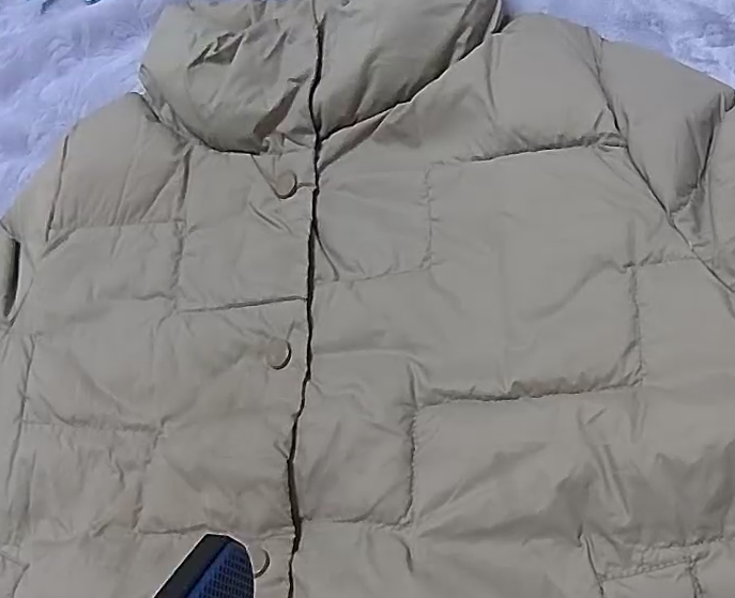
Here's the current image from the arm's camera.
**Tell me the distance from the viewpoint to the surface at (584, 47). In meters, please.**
Depth: 0.34m.

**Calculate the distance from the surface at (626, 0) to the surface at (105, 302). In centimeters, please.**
Close to 38cm.

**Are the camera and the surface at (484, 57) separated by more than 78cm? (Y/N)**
N

